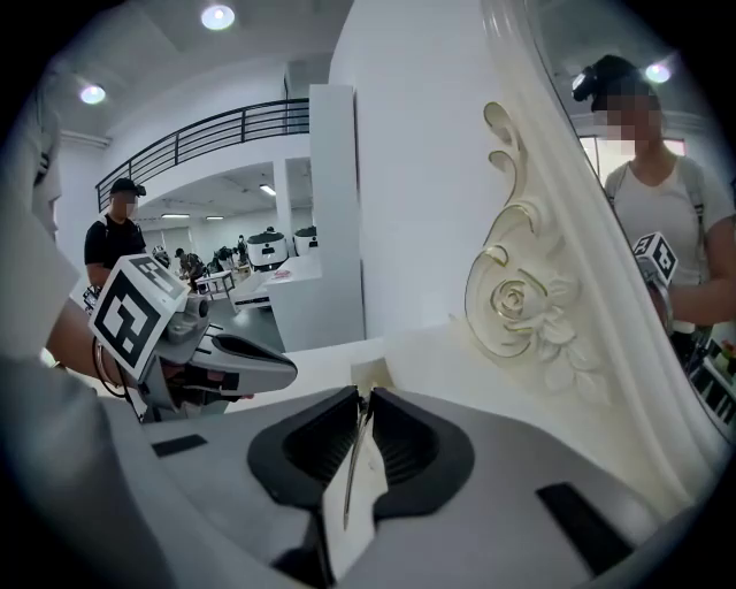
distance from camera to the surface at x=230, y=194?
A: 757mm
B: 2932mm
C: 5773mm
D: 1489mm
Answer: B: 2932mm
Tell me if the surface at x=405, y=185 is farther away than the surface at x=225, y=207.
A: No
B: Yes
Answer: A: No
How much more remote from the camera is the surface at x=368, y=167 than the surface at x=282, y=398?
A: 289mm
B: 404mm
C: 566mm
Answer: B: 404mm
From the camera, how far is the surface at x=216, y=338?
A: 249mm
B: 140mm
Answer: B: 140mm
